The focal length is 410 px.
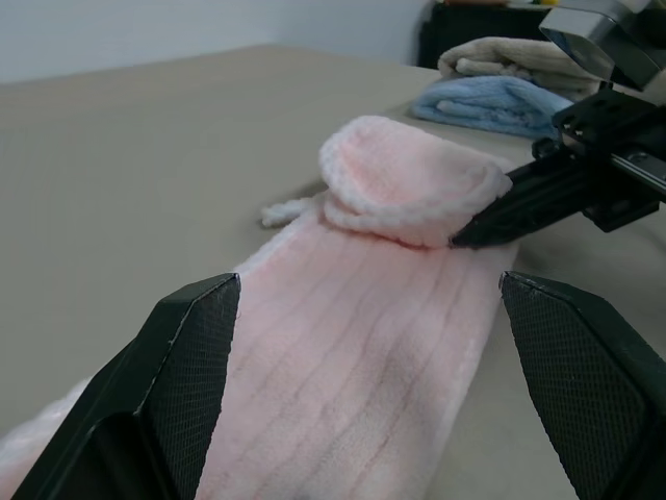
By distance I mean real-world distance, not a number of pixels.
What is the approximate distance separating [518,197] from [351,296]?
0.097m

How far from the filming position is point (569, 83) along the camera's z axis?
39.9 centimetres

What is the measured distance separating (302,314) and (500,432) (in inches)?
3.40

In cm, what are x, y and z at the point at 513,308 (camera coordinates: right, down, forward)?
(4.4, 1.4, 9.9)

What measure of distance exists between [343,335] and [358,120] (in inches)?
6.12

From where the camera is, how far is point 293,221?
0.237m

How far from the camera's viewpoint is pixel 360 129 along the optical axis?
25.8cm

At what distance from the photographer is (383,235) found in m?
0.222

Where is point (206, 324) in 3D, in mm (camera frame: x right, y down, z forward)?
(-25, 14, 81)

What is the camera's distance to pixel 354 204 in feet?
0.729

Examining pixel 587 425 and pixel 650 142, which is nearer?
pixel 587 425

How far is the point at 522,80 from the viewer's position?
1.329 ft

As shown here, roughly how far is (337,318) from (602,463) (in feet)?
0.380

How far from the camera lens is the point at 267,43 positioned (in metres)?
0.818

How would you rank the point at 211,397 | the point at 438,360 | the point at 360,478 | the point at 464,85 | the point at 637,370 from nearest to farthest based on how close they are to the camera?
the point at 637,370, the point at 211,397, the point at 360,478, the point at 438,360, the point at 464,85

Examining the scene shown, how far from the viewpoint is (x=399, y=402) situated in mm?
144

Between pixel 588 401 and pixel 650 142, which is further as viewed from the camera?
pixel 650 142

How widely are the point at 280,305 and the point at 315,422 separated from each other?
57mm

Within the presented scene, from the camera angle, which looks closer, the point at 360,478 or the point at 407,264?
the point at 360,478

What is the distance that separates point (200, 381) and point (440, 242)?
0.537 feet

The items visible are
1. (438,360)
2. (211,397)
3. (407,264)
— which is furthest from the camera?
(407,264)

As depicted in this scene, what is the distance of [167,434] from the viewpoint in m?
0.062

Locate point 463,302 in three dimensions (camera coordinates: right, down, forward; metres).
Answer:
(0.060, 0.023, 0.189)
